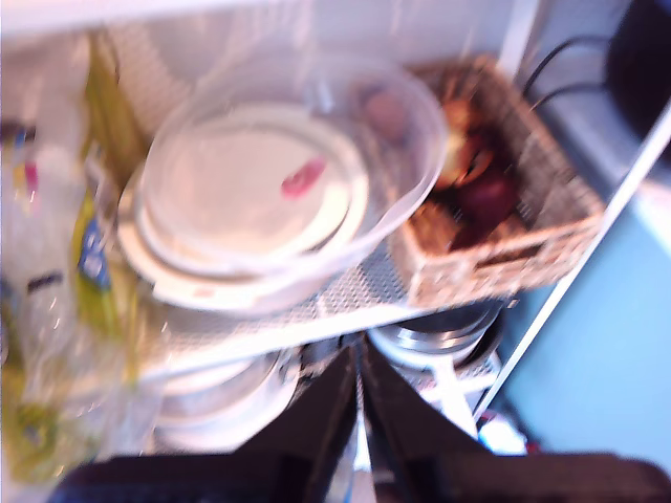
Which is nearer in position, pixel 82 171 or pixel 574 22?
pixel 82 171

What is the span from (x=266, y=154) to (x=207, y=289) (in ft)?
0.573

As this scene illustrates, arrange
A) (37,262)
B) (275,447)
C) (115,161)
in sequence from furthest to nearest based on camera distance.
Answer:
(115,161) → (37,262) → (275,447)

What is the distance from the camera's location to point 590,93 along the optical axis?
2.004 feet

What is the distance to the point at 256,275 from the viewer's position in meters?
0.422

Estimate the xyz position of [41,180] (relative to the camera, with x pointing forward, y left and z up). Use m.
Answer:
(0.375, 0.241, 0.063)

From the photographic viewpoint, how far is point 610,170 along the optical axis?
0.541m

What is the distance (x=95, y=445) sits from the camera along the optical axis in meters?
0.447

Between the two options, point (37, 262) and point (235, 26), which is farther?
point (235, 26)

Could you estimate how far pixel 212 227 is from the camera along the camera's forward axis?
0.449 meters

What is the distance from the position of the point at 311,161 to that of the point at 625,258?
383mm

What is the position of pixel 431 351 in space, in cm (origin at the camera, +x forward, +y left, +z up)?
(70.0, -12.4, -13.4)

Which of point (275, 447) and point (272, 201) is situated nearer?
point (275, 447)

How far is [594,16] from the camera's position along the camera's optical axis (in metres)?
0.632

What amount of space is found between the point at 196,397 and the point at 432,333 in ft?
1.103

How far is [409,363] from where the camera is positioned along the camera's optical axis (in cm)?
73.3

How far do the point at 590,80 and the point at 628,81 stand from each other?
0.107 metres

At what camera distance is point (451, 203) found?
0.566 metres

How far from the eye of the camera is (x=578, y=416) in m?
0.748

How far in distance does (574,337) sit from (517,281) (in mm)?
267

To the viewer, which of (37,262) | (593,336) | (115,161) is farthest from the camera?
(593,336)

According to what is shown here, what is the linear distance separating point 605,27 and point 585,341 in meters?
0.436

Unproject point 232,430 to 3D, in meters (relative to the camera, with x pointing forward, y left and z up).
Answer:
(0.738, 0.178, -0.263)
